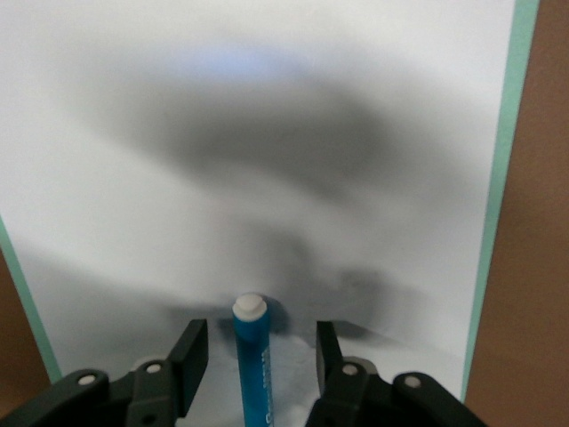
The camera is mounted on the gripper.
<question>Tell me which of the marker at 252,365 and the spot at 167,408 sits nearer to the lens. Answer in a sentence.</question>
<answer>That's the spot at 167,408.</answer>
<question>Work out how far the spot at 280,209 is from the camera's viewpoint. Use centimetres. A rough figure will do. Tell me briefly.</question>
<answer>14 cm, roughly.</answer>
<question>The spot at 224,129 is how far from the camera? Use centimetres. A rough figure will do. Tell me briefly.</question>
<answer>About 13 cm.</answer>
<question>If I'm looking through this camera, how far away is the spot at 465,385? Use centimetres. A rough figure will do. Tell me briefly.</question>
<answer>Roughly 17 cm from the viewpoint.</answer>
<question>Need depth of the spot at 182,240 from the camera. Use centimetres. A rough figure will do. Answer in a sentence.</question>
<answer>That's 15 cm.</answer>
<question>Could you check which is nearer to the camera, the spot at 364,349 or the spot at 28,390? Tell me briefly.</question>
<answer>Going with the spot at 364,349.</answer>
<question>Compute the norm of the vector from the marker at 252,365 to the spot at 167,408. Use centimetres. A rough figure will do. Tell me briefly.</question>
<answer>7 cm or so.</answer>
